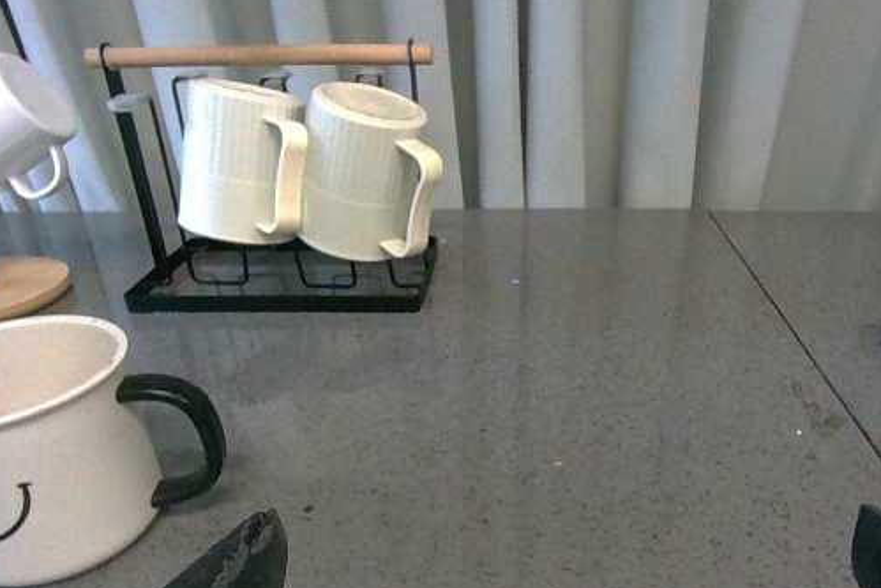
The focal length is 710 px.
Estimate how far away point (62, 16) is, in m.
0.649
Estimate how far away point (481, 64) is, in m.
0.657
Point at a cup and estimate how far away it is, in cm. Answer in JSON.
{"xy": [45, 482], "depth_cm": 26.5}
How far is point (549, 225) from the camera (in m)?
0.672
